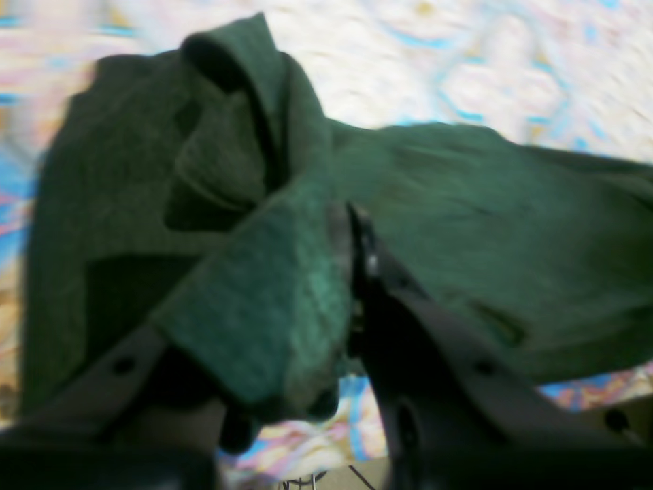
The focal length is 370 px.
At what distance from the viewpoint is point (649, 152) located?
0.277m

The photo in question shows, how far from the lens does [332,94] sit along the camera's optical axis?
0.202m

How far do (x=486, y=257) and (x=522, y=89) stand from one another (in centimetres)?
11.4

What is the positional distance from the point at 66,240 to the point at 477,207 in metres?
0.201

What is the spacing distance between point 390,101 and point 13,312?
0.215 m

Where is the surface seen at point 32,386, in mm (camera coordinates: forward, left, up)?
(156, 130, -62)

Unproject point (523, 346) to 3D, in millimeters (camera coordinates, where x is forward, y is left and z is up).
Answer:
(221, -116, -60)

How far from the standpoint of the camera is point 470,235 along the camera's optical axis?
0.207 meters

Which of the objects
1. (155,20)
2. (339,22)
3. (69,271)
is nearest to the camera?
(69,271)

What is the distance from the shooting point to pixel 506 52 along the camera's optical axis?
23.4 cm

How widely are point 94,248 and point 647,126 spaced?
36.2 cm

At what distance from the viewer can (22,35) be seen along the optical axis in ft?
0.520

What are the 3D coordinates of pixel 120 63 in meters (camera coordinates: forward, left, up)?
(0.170, 0.097, 0.085)

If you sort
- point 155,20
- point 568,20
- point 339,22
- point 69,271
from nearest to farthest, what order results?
point 69,271 < point 155,20 < point 339,22 < point 568,20

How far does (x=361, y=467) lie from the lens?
220mm

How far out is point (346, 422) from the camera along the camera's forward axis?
0.702ft

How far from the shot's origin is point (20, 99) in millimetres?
159

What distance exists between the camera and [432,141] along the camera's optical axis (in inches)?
8.10

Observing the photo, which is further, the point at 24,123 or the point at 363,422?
the point at 363,422

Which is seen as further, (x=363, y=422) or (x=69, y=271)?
(x=363, y=422)

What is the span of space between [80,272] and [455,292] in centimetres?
18.2

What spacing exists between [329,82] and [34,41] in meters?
0.139
